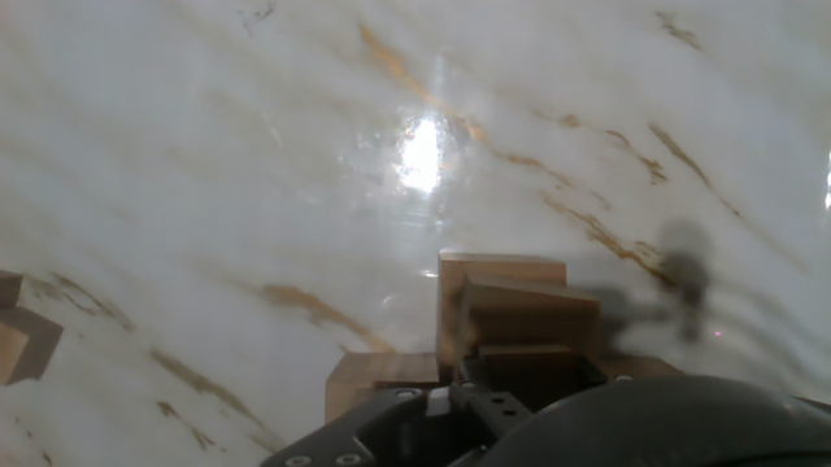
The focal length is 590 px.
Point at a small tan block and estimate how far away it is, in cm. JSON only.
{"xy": [30, 332], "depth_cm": 31.5}
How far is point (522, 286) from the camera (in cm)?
21.6
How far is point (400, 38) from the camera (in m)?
0.331
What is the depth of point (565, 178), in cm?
33.1
